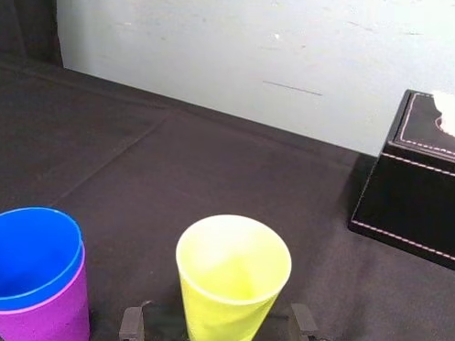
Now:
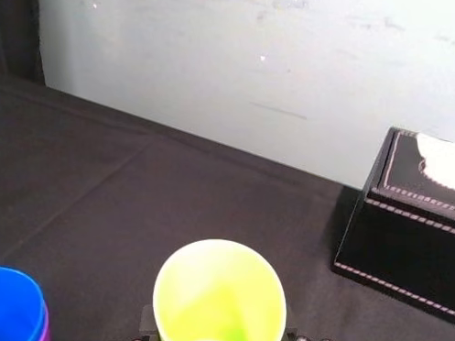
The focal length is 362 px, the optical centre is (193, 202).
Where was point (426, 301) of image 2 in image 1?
[442, 254]
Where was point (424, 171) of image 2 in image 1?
[440, 126]
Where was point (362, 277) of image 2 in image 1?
[379, 233]
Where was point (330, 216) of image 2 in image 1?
[346, 181]
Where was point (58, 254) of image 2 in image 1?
[85, 215]
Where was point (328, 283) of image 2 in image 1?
[345, 240]
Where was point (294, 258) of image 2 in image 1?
[311, 218]
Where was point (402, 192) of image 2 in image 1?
[418, 144]
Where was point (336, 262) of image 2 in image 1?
[353, 220]
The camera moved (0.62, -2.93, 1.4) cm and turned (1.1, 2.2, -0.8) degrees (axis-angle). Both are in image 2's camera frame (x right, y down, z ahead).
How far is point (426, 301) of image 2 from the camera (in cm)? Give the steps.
Match in image 1: (442, 254)
Lens distortion: small
With the camera's turn undone = (442, 254) rotated by (-1.1, -2.2, 0.8) degrees = (422, 263)
Shift in y = 263 - 301 = -38 px
Pixels from centre = 263 - 202 = 61 px
Depth = (focal length * move down - pixels from centre * move ahead) / shift = (362 * (-2.93) - 61 * 1.4) / (-38) = (-1060.66 - 85.4) / (-38) = -1146.06 / (-38) = 30.2 cm
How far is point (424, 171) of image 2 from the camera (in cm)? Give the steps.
Match in image 1: (440, 126)
Lens distortion: small
With the camera's turn undone = (440, 126) rotated by (-1.1, -2.2, 0.8) degrees = (420, 138)
Shift in y = 138 - 171 = -33 px
Pixels from centre = 138 - 202 = -64 px
Depth = (focal length * move down - pixels from centre * move ahead) / shift = (362 * (-2.93) - (-64) * 1.4) / (-33) = (-1060.66 - (-89.6)) / (-33) = -971.06 / (-33) = 29.4 cm
